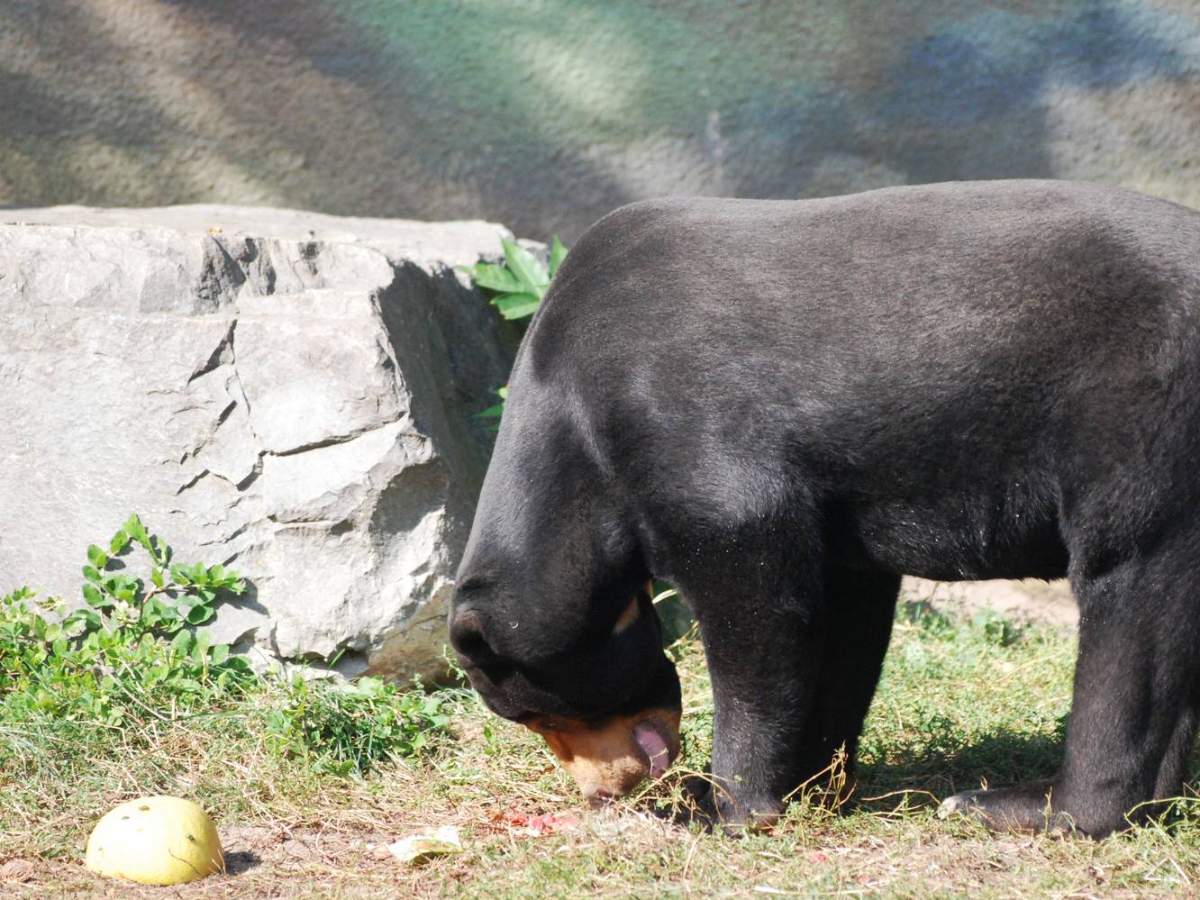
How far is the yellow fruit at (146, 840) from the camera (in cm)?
1220.0
